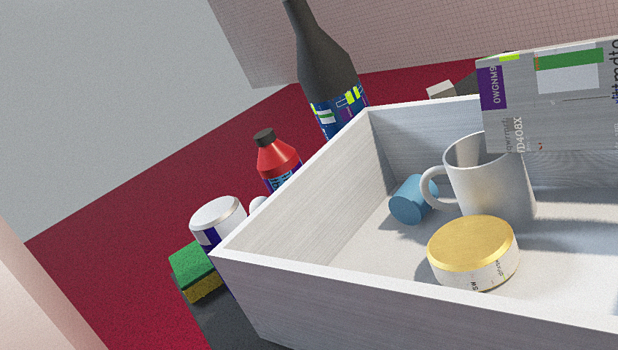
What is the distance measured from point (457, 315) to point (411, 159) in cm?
37.4

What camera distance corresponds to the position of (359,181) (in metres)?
0.69

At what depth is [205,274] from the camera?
707mm

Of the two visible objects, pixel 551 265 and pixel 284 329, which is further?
pixel 284 329

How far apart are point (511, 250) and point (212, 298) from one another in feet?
1.27

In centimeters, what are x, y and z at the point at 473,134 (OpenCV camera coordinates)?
(18.1, -4.4, 58.9)

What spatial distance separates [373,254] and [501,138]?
0.679 ft

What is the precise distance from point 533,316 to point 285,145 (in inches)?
19.12

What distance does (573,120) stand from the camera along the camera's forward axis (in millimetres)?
457

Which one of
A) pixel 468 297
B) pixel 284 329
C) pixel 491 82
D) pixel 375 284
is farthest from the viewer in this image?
pixel 284 329

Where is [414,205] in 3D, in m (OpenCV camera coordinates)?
(0.122, 0.036, 0.622)

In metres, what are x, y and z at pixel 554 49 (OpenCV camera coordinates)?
(0.207, -0.105, 0.451)

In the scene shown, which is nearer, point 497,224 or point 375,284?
point 375,284

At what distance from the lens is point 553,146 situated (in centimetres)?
47.4

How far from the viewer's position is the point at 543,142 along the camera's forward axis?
1.571 ft

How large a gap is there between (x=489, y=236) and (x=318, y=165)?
21.6 cm

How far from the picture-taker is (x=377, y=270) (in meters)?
0.60

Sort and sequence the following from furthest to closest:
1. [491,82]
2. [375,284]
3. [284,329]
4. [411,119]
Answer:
[411,119]
[284,329]
[491,82]
[375,284]

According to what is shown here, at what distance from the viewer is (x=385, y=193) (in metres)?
0.73

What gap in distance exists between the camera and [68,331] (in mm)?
1844

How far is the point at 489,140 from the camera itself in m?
0.51

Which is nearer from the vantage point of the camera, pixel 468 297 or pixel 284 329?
pixel 468 297

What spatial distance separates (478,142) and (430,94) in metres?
0.30
